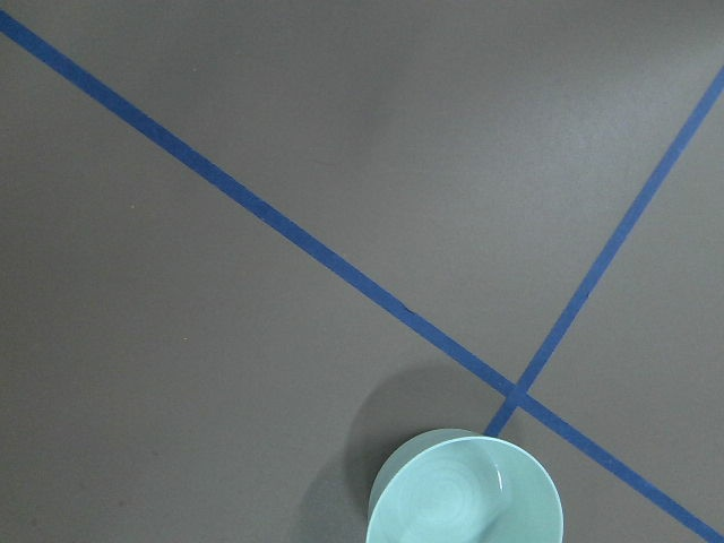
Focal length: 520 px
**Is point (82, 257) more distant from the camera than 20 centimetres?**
Yes

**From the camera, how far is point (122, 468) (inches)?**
12.0 inches

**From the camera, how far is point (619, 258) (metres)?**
0.354 metres

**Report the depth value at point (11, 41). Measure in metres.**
0.281 metres

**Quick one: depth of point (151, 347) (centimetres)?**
30.4 centimetres

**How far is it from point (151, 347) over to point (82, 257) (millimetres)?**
63 millimetres

